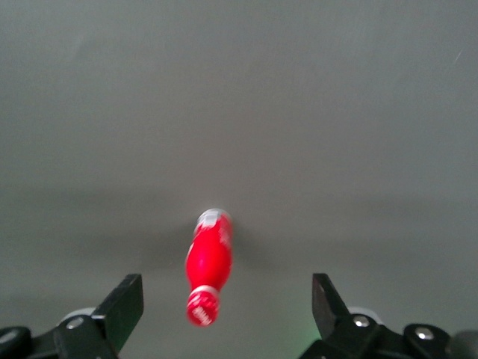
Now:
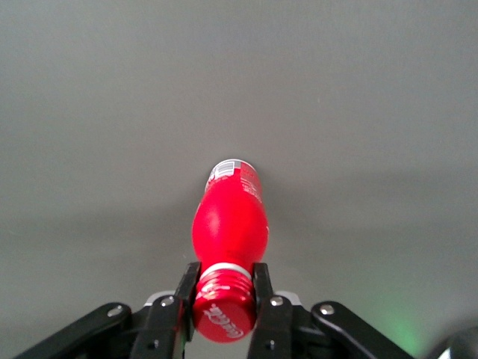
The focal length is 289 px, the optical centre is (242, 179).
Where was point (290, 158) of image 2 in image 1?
[253, 213]
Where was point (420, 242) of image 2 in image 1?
[336, 282]
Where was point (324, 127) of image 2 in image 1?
[280, 196]
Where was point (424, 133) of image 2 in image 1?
[347, 210]
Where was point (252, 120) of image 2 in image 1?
[231, 184]
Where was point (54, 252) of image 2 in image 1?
[74, 250]
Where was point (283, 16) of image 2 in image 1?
[263, 122]
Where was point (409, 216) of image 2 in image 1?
[330, 263]
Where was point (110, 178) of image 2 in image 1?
[126, 206]
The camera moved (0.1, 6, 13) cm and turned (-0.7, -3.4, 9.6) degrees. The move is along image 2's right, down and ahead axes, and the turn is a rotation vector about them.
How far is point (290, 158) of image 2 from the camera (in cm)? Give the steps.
Same point in image 1: (253, 213)
Lens distortion: small
Without the rotation = (253, 213) rotated by (0.7, 3.4, -9.6) degrees = (275, 206)
Shift in y = 206 - 158 = 48 px
Pixels from centre = 206 - 179 = 27 px
Depth = (focal length · move down - pixels from centre · move ahead) / shift = (289 · 6 - 27 · 13) / 48 = (1734 - 351) / 48 = 1383 / 48 = 28.8 cm
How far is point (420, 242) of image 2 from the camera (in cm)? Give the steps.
Same point in image 1: (336, 282)
Lens distortion: small
Without the rotation = (336, 282) rotated by (0.7, 3.4, -9.6) degrees = (371, 262)
Shift in x = 371 - 420 = -49 px
Pixels from centre = 371 - 242 = 129 px
Depth = (focal length · move right - pixels from centre · move ahead) / shift = (289 · 0.1 - 129 · 13) / (-49) = (28.9 - 1677) / (-49) = -1648.1 / (-49) = 33.6 cm
